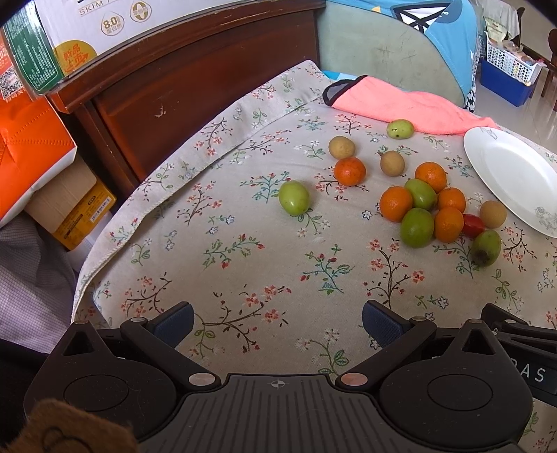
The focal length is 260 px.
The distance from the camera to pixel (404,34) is three hundred eighteen millimetres.
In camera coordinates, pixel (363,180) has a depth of two hundred fifty-five millimetres.
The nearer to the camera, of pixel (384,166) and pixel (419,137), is pixel (384,166).
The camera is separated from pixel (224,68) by two hundred ninety-six millimetres.
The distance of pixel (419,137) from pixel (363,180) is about one hundred thirty-three millimetres.
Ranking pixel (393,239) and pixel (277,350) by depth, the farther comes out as pixel (393,239).
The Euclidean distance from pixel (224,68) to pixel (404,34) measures three hundred thirty-two millimetres.
